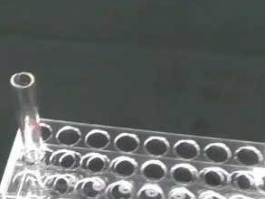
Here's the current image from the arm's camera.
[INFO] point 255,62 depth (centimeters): 61.2
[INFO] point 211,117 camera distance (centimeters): 55.7
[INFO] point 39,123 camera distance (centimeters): 41.0
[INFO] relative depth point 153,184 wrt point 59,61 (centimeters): -17.4
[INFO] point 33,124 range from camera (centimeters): 40.3
